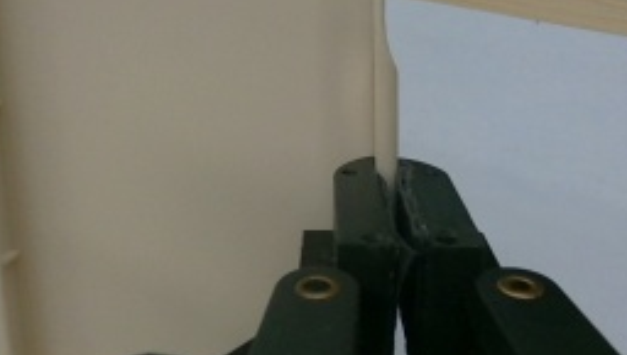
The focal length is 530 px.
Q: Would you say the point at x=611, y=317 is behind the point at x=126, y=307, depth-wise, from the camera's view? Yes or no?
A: Yes.
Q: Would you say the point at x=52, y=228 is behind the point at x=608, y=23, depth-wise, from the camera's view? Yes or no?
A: No.
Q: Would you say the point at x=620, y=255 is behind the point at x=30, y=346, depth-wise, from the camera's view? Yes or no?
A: Yes.
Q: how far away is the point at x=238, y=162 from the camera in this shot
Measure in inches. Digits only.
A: 3.9
